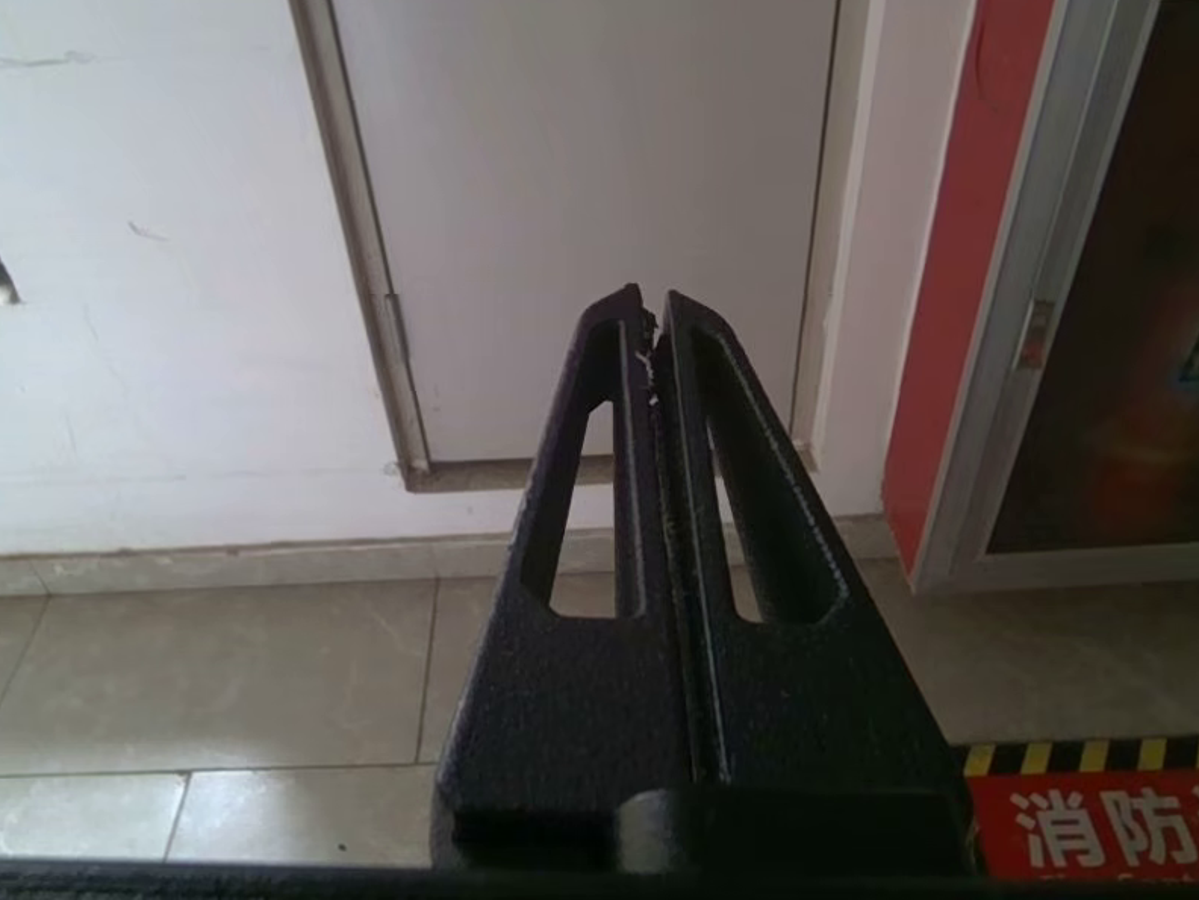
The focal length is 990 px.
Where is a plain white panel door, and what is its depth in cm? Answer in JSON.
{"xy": [577, 114], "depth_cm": 104.7}
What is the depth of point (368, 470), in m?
1.358
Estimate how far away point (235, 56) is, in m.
0.976
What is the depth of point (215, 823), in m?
1.228
